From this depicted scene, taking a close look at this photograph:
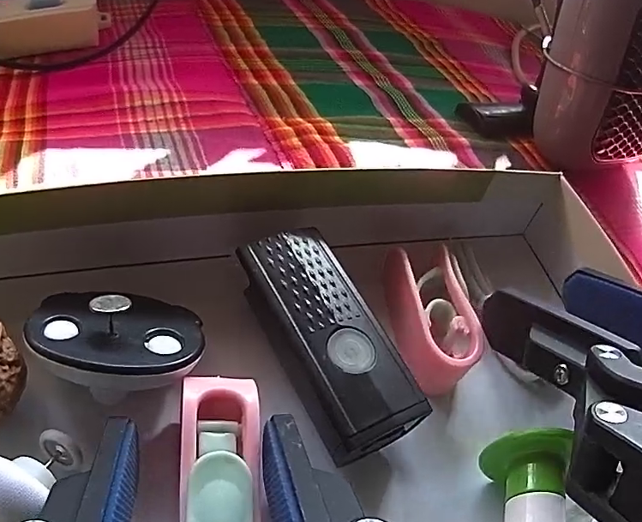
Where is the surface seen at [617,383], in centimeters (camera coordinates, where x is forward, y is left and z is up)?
(10.0, -6.6, -2.4)

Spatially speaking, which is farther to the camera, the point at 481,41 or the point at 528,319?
the point at 481,41

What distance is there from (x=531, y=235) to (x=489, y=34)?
11.02 inches

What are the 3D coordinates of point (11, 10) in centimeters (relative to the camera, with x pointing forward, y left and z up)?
(23.1, 16.1, 14.4)

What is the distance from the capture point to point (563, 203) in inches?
7.69

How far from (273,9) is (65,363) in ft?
1.030

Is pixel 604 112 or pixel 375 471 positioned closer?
pixel 375 471

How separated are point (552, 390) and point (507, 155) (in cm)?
14.5

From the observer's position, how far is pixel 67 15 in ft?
0.785

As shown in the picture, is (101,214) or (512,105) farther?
(512,105)

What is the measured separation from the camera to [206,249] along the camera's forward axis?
0.163 metres

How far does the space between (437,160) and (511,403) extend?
12.5 cm

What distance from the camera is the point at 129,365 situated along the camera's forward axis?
0.367 ft

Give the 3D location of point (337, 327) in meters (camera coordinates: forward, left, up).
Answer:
(0.135, -0.004, -0.017)

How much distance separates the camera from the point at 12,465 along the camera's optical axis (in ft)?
0.309

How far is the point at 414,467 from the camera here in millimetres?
139

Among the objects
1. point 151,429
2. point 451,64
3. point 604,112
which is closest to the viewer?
point 151,429

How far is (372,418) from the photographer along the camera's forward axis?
121 mm

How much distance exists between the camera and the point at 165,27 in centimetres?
29.4

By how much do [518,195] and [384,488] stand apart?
12.2 cm

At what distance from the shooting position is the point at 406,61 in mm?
329

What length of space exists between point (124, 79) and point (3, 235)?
140 mm

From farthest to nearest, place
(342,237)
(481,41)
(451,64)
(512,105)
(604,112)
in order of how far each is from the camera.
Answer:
(481,41)
(451,64)
(512,105)
(604,112)
(342,237)
